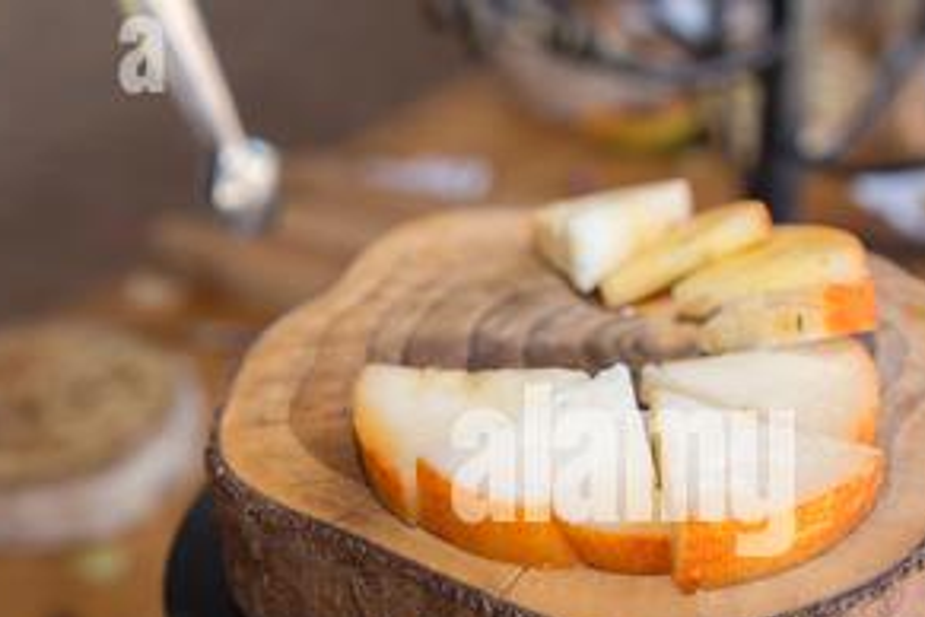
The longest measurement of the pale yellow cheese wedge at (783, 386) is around 8 centimeters.
